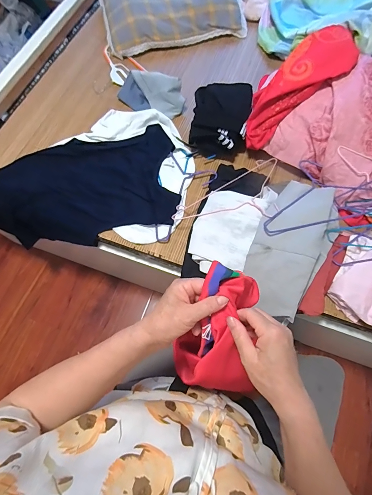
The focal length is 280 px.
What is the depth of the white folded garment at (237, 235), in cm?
71.8
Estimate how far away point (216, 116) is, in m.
0.782
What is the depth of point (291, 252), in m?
0.636
